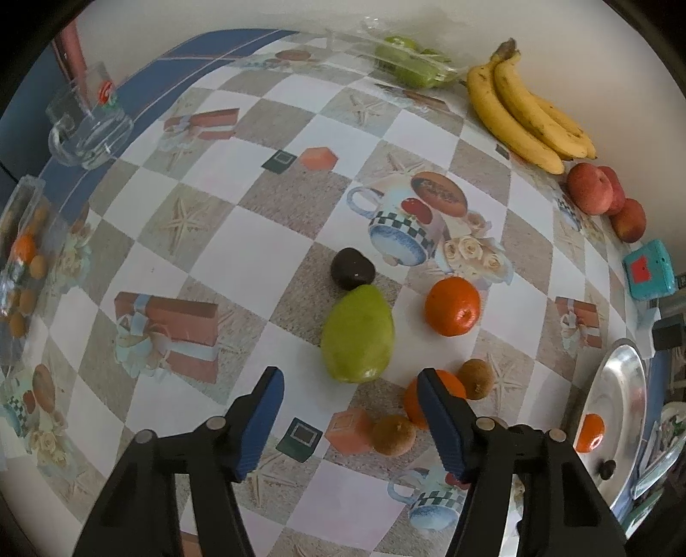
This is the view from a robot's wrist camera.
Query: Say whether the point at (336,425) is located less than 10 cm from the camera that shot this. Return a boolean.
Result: false
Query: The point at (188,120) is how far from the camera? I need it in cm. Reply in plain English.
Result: The estimated depth of the point at (188,120) from the camera is 19.2 cm.
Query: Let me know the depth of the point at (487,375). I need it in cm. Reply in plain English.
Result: The camera sees the point at (487,375) at a depth of 14.7 cm.
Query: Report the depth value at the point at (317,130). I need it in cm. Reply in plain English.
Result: The camera sees the point at (317,130) at a depth of 20.2 cm.
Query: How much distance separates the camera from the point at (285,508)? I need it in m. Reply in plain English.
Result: Looking through the camera, the point at (285,508) is about 0.129 m away.
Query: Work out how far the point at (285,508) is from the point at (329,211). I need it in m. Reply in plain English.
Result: The distance separating the point at (285,508) and the point at (329,211) is roughly 0.210 m.
